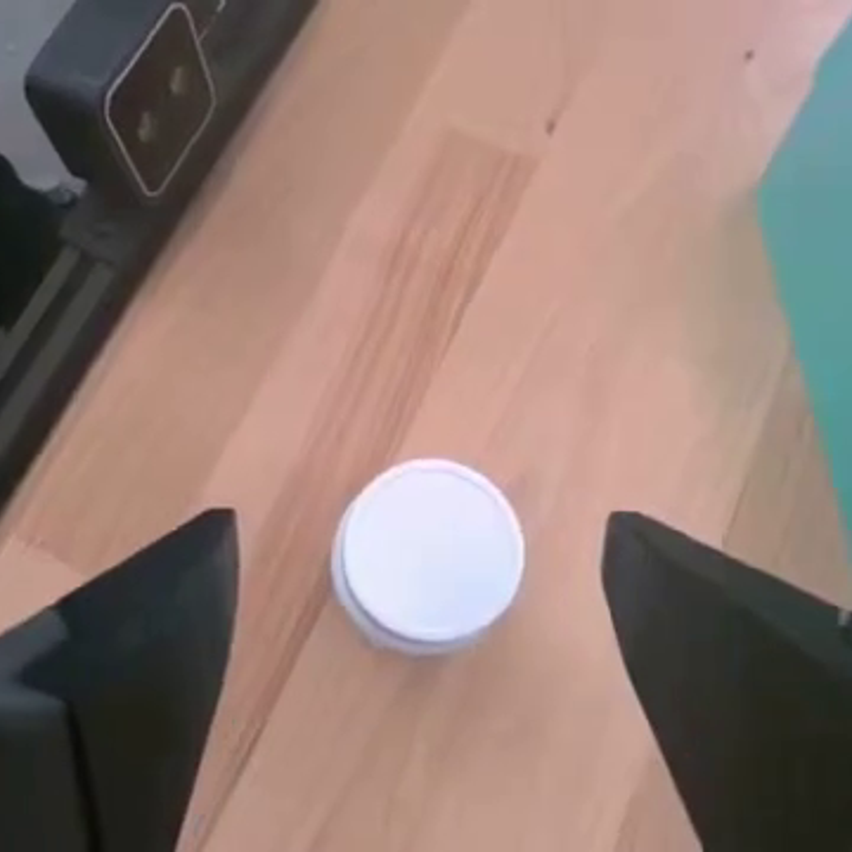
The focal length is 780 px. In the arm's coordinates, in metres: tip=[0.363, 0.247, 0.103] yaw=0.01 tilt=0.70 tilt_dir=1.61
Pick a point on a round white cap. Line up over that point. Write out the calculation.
Round white cap: pixel (427, 540)
Where the gripper would land: (402, 597)
Error right in the image ≈ 0.005 m
Error up in the image ≈ 0.011 m
Image right, in the arm's axes = (cos(yaw), sin(yaw)) = (cos(0.01), sin(0.01)) = (1.000, 0.010)
Image up, in the arm's axes = (-sin(yaw), cos(yaw)) = (-0.010, 1.000)
Move = error right * image right + error up * image up = 0.005 * (1.000, 0.010) + 0.011 * (-0.010, 1.000) = (0.005, 0.011) m
Goal = tip + move = (0.363, 0.247) + (0.005, 0.011) = (0.368, 0.258) m
Length of the move = sqrt(0.005^2 + 0.011^2) = 0.012 m
Already lined up (within 0.02 m)? 0.012 < 0.02, so yes
